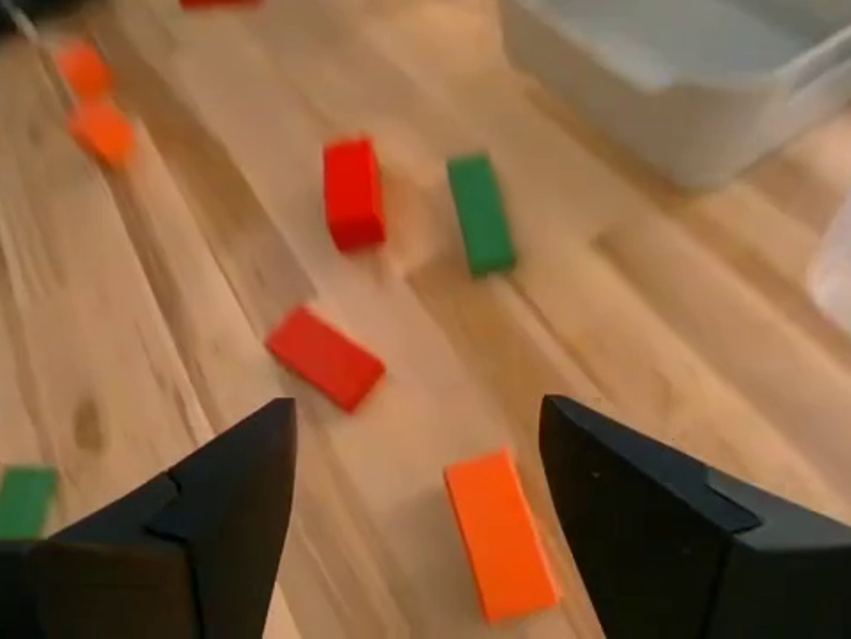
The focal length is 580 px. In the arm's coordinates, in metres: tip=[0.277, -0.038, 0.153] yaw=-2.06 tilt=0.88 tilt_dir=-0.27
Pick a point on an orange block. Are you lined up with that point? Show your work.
Orange block: pixel (484, 487)
Where the gripper would land if it went straight down: (486, 529)
Offset right in the image ≈ 0.000 m
Offset up in the image ≈ 0.016 m
Image right, in the arm's axes = (cos(yaw), sin(yaw)) = (cos(-2.06), sin(-2.06)) = (-0.470, -0.883)
Image up, in the arm's axes = (-sin(yaw), cos(yaw)) = (0.883, -0.470)
Move = offset right × image right + offset up × image up = 0.000 × (-0.470, -0.883) + 0.016 × (0.883, -0.470) = (0.014, -0.008) m
New position = tip + move = (0.277, -0.038) + (0.014, -0.008) = (0.291, -0.046) m
Distance to move = √(0.014² + (-0.008)²) = 0.016 m
Lined up (within 0.02 m)? 0.016 < 0.02, so yes
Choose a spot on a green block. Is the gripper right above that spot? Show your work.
Green block: pixel (488, 240)
Where the gripper would land if it went straight down: (486, 529)
Offset right in the image ≈ 0.013 m
Offset up in the image ≈ 0.148 m
Image right, in the arm's axes = (cos(yaw), sin(yaw)) = (cos(-2.06), sin(-2.06)) = (-0.470, -0.883)
Image up, in the arm's axes = (-sin(yaw), cos(yaw)) = (0.883, -0.470)
Move = offset right × image right + offset up × image up = 0.013 × (-0.470, -0.883) + 0.148 × (0.883, -0.470) = (0.125, -0.081) m
New position = tip + move = (0.277, -0.038) + (0.125, -0.081) = (0.402, -0.119) m
Distance to move = √(0.125² + (-0.081)²) = 0.149 m
Lined up (within 0.02 m)? 0.149 ≥ 0.02, so no
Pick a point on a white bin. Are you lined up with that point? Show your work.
White bin: pixel (711, 107)
Where the gripper would land if it went straight down: (486, 529)
Offset right in the image ≈ 0.116 m
Offset up in the image ≈ 0.166 m
Image right, in the arm's axes = (cos(yaw), sin(yaw)) = (cos(-2.06), sin(-2.06)) = (-0.470, -0.883)
Image up, in the arm's axes = (-sin(yaw), cos(yaw)) = (0.883, -0.470)
Move = offset right × image right + offset up × image up = 0.116 × (-0.470, -0.883) + 0.166 × (0.883, -0.470) = (0.092, -0.180) m
New position = tip + move = (0.277, -0.038) + (0.092, -0.180) = (0.369, -0.218) m
Distance to move = √(0.092² + (-0.180)²) = 0.202 m
Lined up (within 0.02 m)? 0.202 ≥ 0.02, so no
